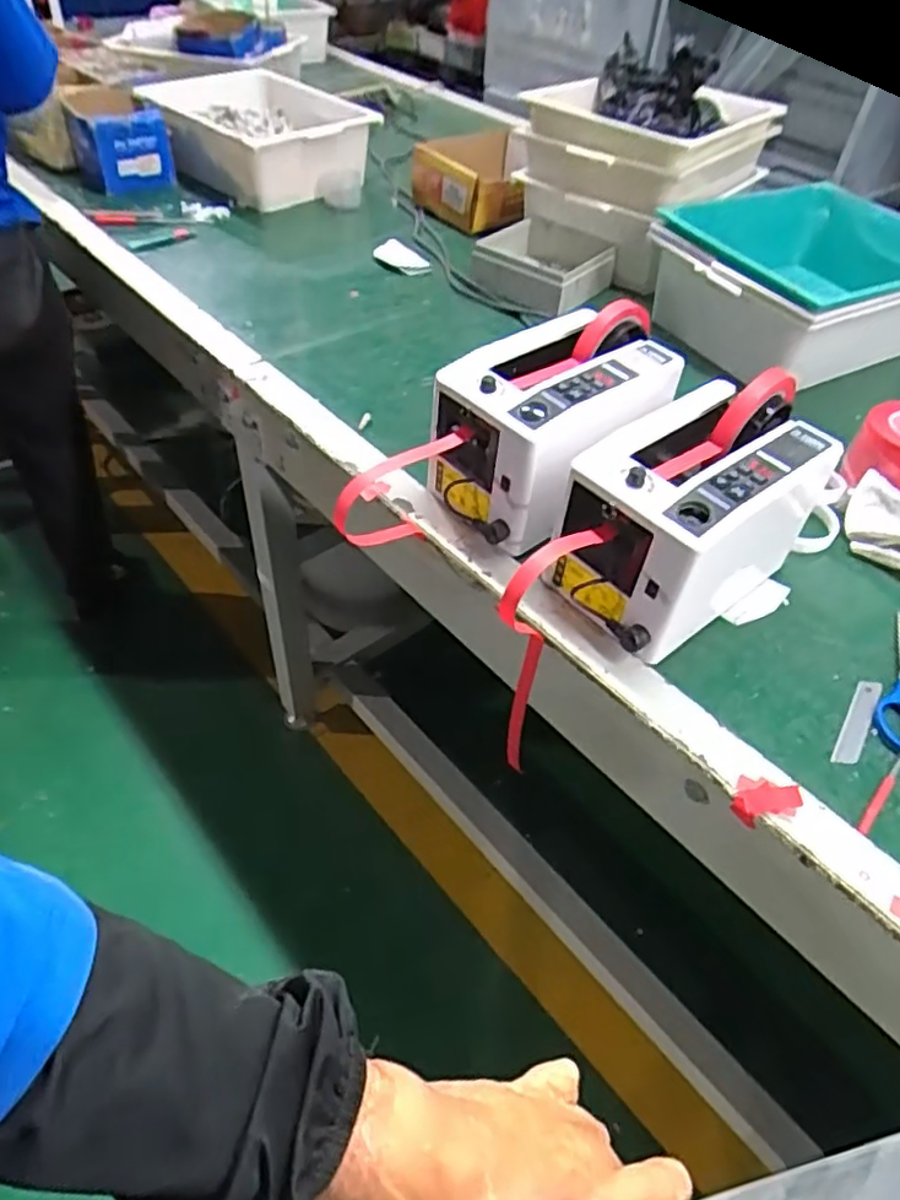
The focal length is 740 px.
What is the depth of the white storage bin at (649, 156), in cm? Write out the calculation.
Edges: (520, 98), (784, 117)
Physical span: about 42.5 cm
Span in pixels = sqrt((784 - 520)^2 + (117 - 98)^2) = 265 px
Depth = focal length * physical span / span in pixels = 740 * 42.5 / 265 = 118.7 cm
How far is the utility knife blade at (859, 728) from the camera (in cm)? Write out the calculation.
Edges: (870, 681), (842, 765)
Physical span: about 7.3 cm
Span in pixels = sqrt((870 - 842)^2 + (765 - 681)^2) = 89 px
Depth = focal length * physical span / span in pixels = 740 * 7.3 / 89 = 60.7 cm
